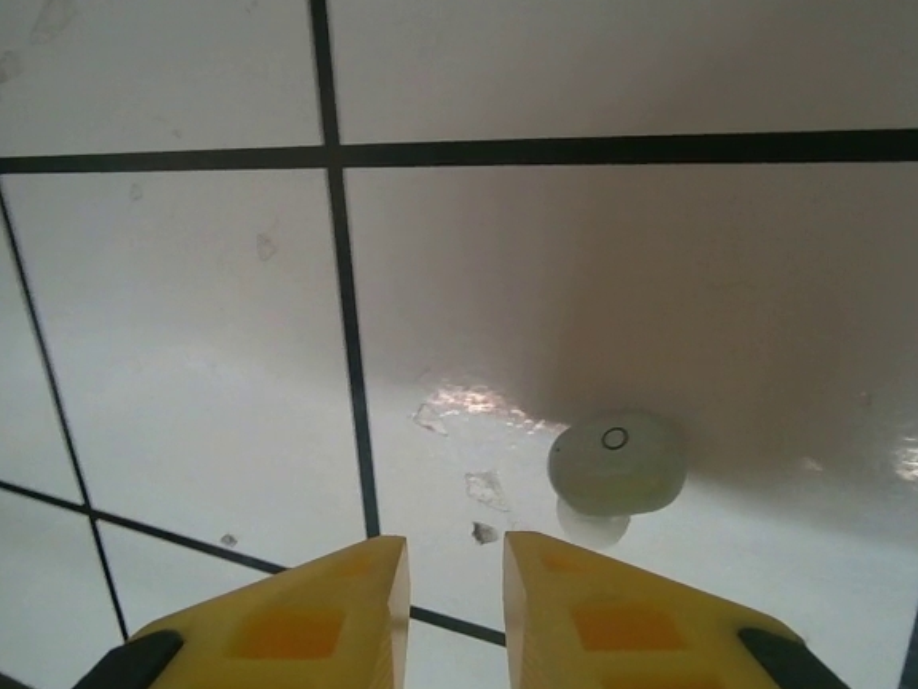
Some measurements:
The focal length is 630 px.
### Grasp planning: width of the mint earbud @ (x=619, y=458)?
around 2.2 cm

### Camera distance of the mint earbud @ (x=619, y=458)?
around 9.6 cm

